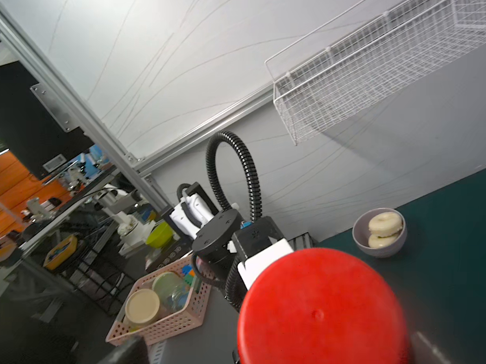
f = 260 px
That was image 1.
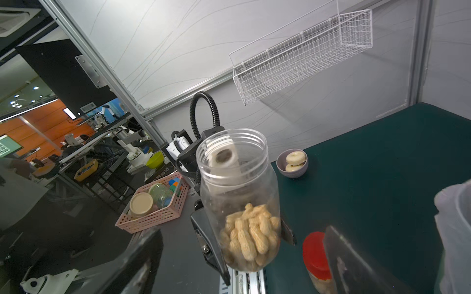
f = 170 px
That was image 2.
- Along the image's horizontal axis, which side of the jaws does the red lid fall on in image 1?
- right
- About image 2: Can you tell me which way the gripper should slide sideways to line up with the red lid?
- right
